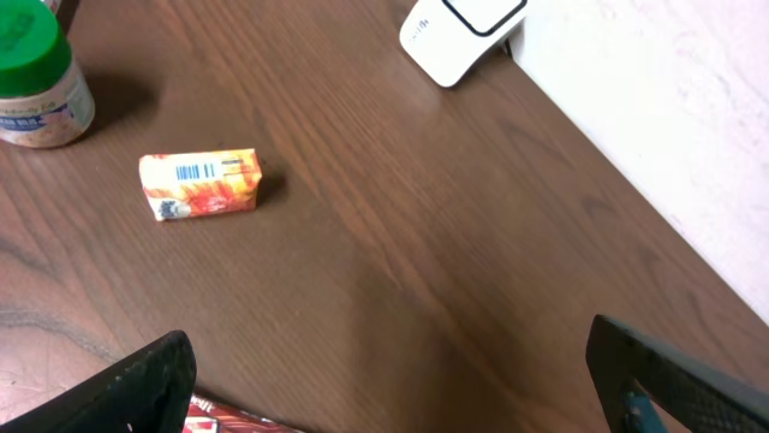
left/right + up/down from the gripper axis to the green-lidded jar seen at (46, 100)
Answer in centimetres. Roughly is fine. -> left by 21 cm and up by 4 cm
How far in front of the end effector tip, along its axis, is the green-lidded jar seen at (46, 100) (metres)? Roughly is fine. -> 0.18 m
